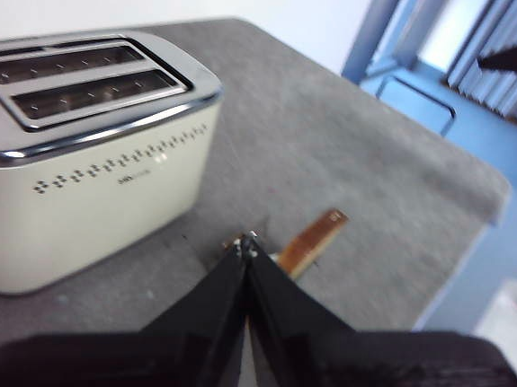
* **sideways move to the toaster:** 11.9 centimeters left
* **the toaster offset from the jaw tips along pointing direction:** 17.8 centimeters
